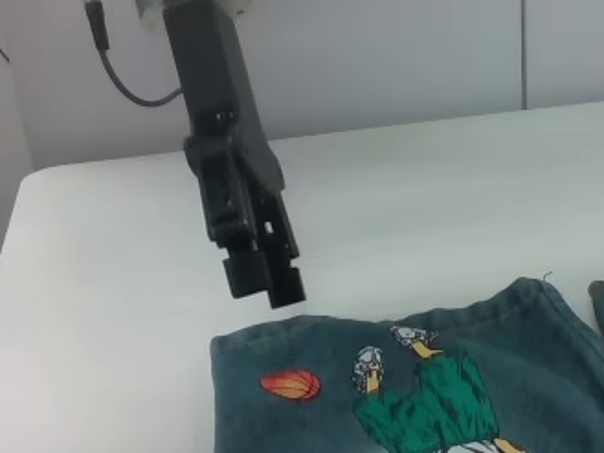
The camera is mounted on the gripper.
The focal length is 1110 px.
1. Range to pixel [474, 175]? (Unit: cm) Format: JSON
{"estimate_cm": 76}
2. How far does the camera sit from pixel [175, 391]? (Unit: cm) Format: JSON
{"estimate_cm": 55}
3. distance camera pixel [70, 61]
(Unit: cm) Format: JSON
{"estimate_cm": 86}
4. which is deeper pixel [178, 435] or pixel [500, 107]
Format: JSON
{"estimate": "pixel [500, 107]"}
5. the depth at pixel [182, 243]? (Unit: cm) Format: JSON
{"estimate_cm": 72}
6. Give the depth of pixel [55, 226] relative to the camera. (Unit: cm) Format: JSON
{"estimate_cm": 77}
